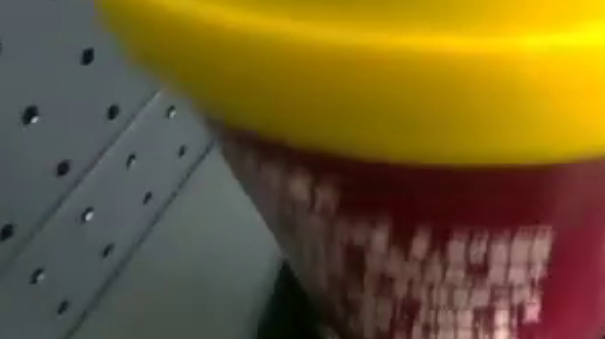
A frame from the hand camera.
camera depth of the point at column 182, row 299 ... 9.7 inches
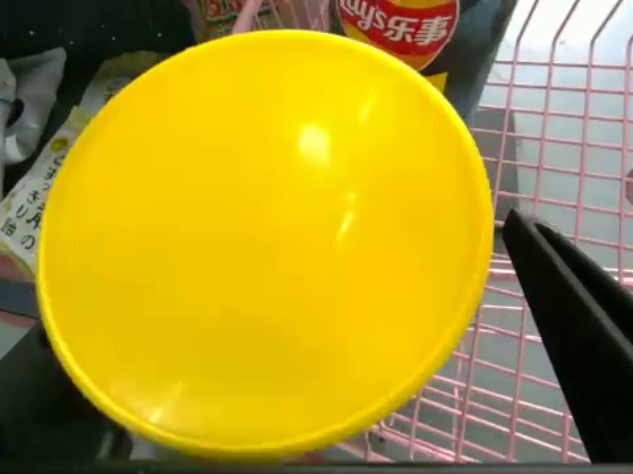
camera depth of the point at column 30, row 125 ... 21.6 inches
